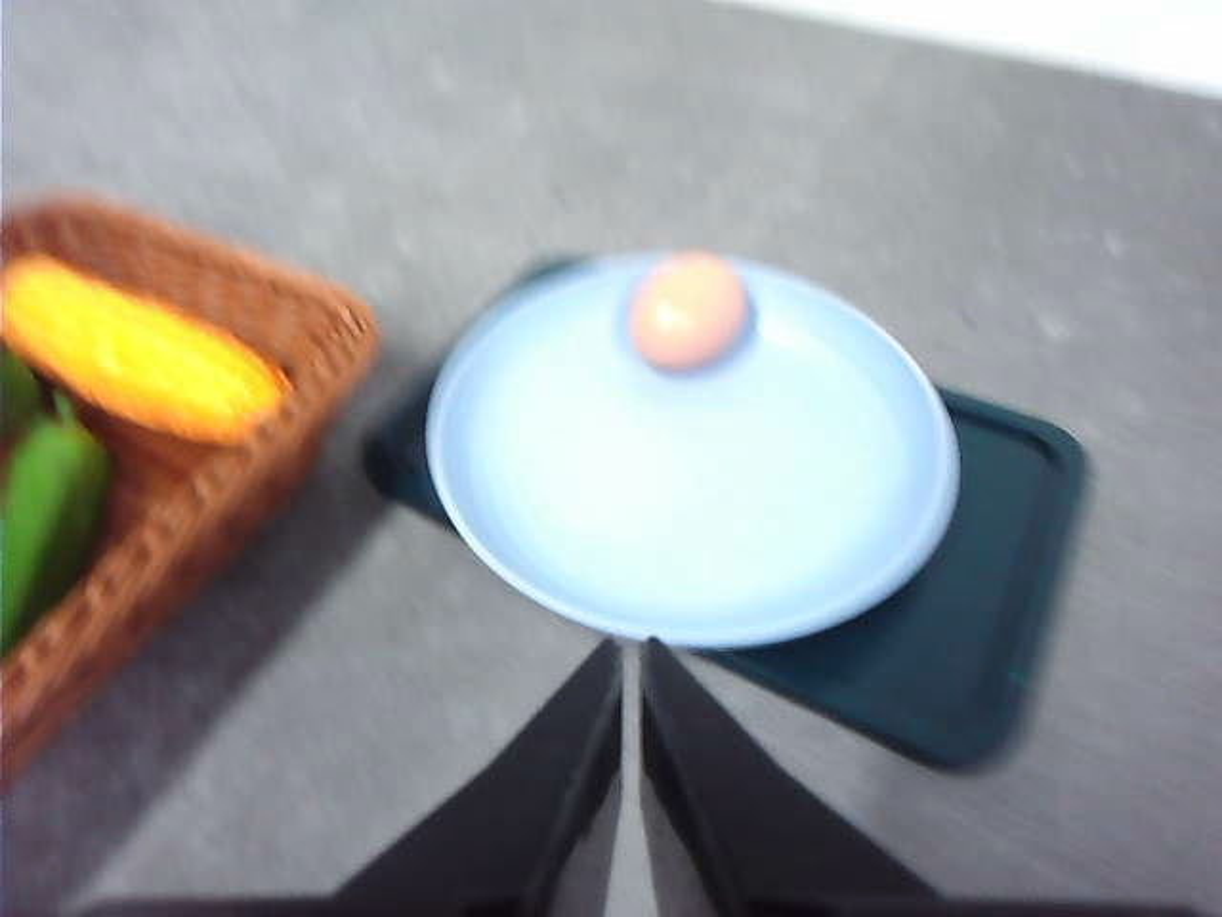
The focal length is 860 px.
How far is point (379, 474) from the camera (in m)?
0.35
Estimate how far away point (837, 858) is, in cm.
7.0
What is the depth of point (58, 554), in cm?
29.3
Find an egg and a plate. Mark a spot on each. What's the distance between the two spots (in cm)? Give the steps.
Egg: pixel (690, 306), depth ≈ 36.1 cm
Plate: pixel (745, 501), depth ≈ 33.7 cm
Gap across the image ≈ 8.3 cm
Depth gap = 36.1 − 33.7 = 2.4 cm
Straight-line distance = √(gap across the image² + depth gap²) = √(8.3² + 2.4²) = 8.6 cm
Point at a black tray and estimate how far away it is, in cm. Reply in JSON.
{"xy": [927, 673], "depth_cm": 29.4}
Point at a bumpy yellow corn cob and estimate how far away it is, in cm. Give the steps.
Position in the image: (149, 363)
Edge pixels: (108, 412), (157, 301)
Size in pixels = √((157 − 108)² + (412 − 301)²) = 121 px
Physical size ≈ 4.7 cm
Distance from the camera = focal length × physical size ÷ size in pixels = 860 × 4.7 ÷ 121 = 33.4 cm
